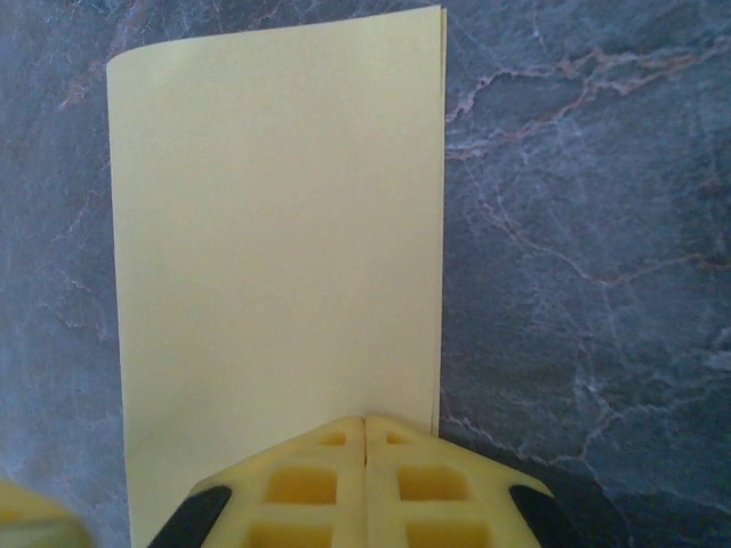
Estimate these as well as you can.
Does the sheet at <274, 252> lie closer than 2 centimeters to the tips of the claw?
nope

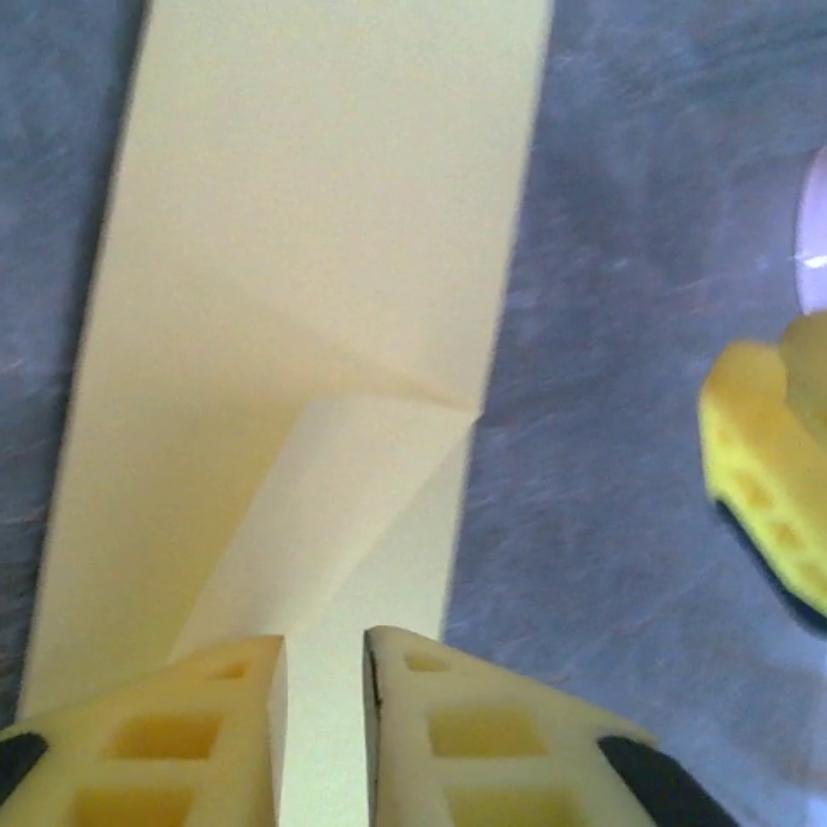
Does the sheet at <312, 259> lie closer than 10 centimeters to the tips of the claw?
yep

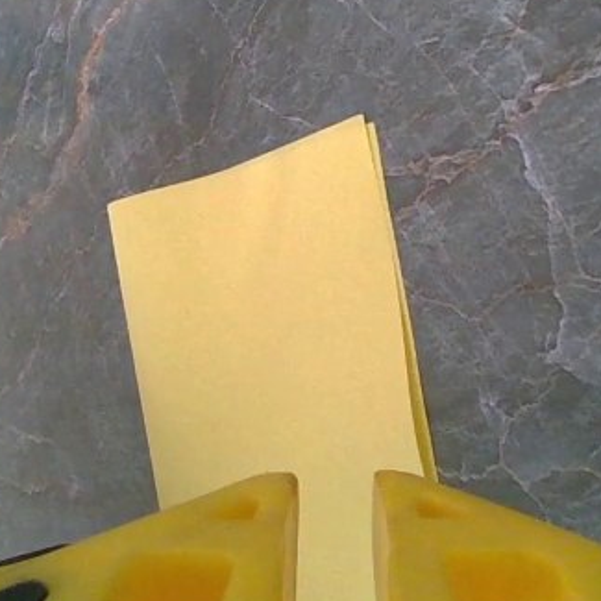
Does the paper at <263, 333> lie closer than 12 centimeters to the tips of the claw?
yep

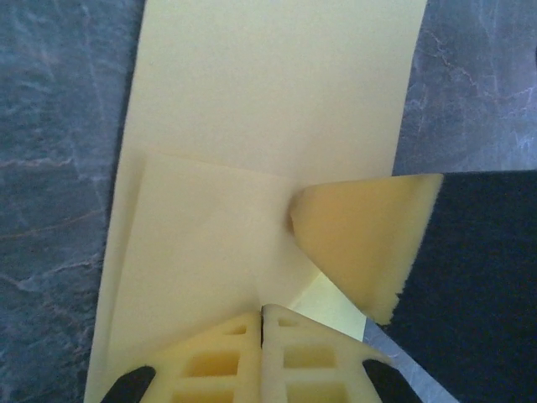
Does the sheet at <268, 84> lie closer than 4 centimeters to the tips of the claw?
nope

